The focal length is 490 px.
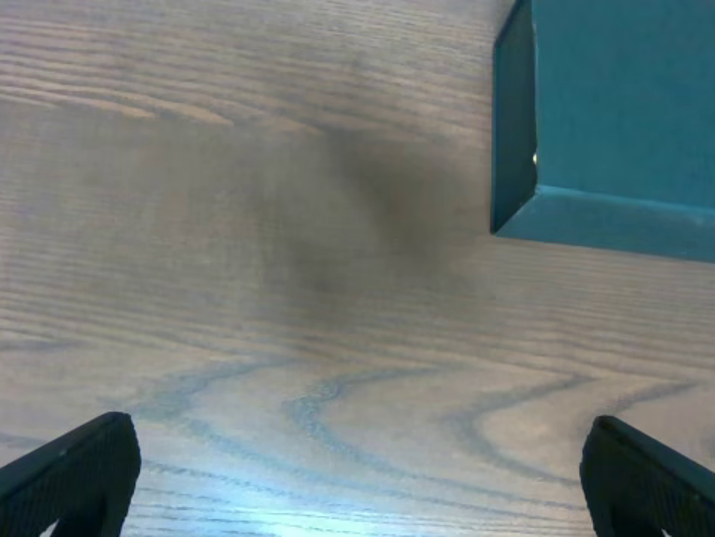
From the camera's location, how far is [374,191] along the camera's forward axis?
1.243 ft

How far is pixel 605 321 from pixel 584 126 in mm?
149

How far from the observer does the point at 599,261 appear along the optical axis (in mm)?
379

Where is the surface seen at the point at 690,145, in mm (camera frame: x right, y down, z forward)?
(219, -81, 316)

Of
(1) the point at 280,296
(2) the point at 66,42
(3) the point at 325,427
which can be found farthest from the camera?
(2) the point at 66,42

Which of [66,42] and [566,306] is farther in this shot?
[66,42]

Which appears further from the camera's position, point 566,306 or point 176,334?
point 566,306

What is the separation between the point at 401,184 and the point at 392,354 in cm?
13.3

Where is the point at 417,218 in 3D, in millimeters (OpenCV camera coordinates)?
(47, -39, 376)

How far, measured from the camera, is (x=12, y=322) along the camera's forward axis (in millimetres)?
328

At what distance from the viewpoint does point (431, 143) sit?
0.395 metres

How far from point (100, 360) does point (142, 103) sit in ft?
0.659

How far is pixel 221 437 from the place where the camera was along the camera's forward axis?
0.321m

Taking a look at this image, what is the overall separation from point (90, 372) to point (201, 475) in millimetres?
103

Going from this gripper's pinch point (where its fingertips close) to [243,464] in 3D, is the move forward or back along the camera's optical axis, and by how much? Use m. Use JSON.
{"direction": "forward", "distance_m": 0.222}

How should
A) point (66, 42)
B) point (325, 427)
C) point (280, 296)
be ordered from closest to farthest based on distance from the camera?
point (325, 427), point (280, 296), point (66, 42)

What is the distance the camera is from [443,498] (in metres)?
0.322

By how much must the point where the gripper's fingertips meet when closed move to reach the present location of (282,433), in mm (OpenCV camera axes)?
(-50, 77, 229)

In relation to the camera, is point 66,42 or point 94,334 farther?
point 66,42

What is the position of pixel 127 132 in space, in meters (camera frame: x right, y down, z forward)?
(-0.179, -0.106, 0.374)

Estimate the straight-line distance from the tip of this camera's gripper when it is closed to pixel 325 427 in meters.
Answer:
0.245

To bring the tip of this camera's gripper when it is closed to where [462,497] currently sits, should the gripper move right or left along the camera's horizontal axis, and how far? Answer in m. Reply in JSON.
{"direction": "right", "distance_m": 0.072}

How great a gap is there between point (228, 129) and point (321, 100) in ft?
0.257

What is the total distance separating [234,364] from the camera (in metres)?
0.334

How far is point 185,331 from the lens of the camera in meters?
0.337

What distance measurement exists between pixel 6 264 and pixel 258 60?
0.808 feet

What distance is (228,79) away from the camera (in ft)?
1.294
